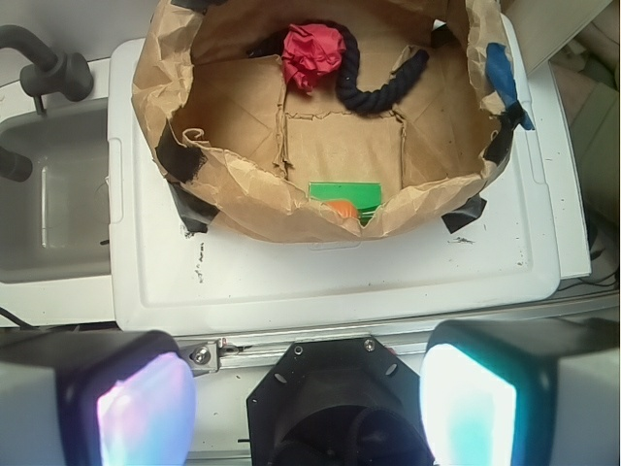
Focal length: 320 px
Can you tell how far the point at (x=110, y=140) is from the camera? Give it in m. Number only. 0.304
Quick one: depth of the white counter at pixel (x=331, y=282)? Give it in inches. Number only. 11.2
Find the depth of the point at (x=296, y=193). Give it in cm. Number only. 15.8
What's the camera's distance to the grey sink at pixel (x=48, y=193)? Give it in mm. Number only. 388
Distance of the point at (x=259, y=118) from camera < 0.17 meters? No
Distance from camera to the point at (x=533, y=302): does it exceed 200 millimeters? Yes
